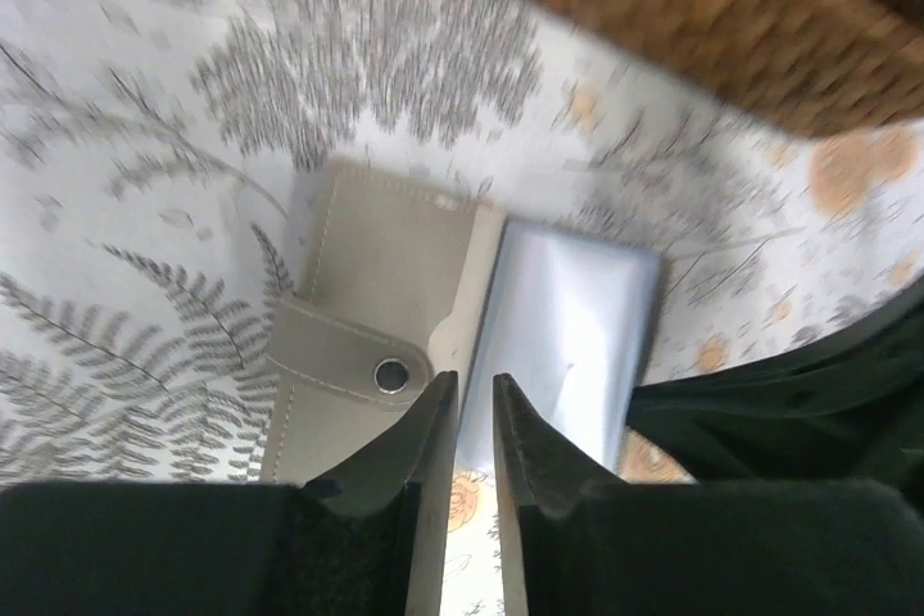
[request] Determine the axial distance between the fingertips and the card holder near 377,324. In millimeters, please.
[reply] 45 mm forward.
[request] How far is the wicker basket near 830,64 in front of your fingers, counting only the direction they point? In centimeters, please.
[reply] The wicker basket near 830,64 is 10.7 cm ahead.
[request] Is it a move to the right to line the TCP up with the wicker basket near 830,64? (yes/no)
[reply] yes
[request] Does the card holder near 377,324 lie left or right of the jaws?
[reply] Left, judging by the image.
